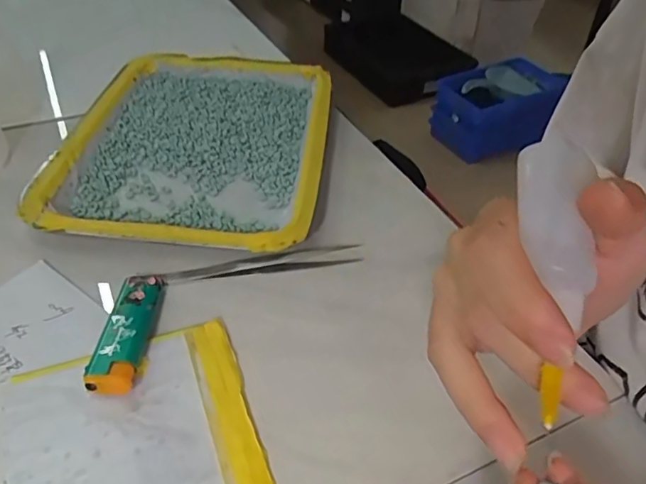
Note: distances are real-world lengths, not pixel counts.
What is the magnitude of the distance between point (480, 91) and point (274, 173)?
6.071ft

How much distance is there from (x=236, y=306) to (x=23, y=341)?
0.114m

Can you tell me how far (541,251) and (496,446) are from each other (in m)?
0.064

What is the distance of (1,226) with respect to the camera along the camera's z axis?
14.83 inches

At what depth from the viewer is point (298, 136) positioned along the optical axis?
462mm

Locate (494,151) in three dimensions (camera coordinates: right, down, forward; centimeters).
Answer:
(62.4, -32.9, 203.0)

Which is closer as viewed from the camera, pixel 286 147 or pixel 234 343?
pixel 234 343

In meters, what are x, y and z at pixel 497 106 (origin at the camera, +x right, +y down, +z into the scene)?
(0.639, -0.497, 2.054)

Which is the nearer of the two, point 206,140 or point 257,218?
point 257,218

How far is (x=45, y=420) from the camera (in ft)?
0.858

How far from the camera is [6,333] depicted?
0.301 m

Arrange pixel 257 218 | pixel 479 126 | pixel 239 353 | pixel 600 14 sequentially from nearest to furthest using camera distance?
pixel 239 353 → pixel 257 218 → pixel 479 126 → pixel 600 14

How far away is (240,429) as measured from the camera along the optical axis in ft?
0.860

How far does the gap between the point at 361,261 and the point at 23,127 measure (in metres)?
0.318

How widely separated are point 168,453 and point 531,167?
19.4 cm

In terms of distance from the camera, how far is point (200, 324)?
1.010ft

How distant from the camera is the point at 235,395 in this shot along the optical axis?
27.6cm

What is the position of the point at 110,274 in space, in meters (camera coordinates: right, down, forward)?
(-0.135, 0.021, 0.355)

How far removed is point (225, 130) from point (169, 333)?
20.8 centimetres

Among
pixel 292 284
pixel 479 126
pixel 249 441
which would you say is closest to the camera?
pixel 249 441

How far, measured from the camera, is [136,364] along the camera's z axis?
0.277m

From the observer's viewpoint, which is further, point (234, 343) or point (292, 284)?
point (292, 284)

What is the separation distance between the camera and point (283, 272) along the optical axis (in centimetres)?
34.2
